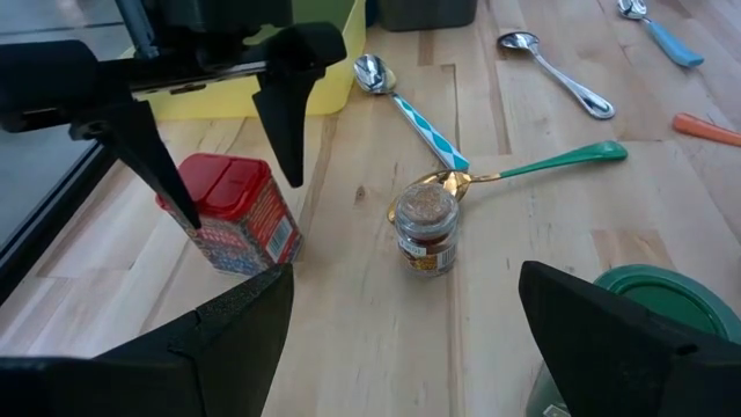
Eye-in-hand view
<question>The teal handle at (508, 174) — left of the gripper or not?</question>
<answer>no</answer>
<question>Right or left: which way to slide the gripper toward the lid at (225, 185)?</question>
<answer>left</answer>
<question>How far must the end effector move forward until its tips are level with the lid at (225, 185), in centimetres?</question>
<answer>approx. 12.0 cm</answer>
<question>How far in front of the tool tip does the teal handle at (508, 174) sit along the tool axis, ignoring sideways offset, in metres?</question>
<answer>approx. 0.191 m</answer>
